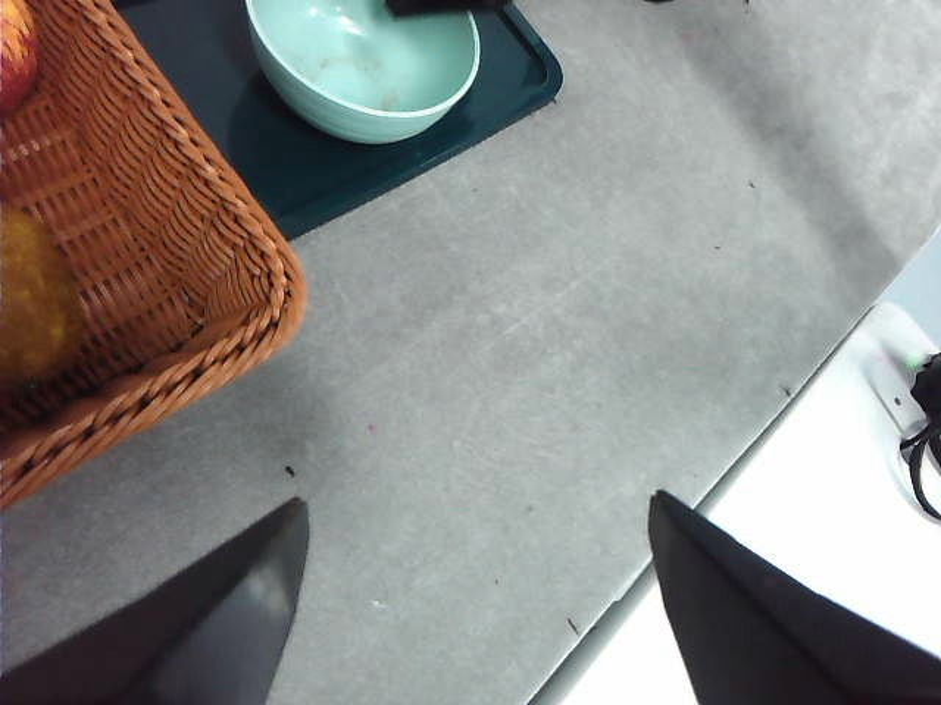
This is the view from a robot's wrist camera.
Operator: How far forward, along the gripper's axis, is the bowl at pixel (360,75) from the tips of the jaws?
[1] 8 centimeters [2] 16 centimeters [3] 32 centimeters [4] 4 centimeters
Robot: [3] 32 centimeters
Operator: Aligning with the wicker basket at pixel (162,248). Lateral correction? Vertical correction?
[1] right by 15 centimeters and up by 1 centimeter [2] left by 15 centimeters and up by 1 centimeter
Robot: [2] left by 15 centimeters and up by 1 centimeter
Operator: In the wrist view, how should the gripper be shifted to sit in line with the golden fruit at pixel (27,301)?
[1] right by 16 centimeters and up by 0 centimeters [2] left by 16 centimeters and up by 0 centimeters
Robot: [2] left by 16 centimeters and up by 0 centimeters
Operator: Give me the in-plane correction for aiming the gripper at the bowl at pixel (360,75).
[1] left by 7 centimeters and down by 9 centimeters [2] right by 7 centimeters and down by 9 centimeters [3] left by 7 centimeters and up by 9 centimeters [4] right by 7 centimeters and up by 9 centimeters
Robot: [3] left by 7 centimeters and up by 9 centimeters
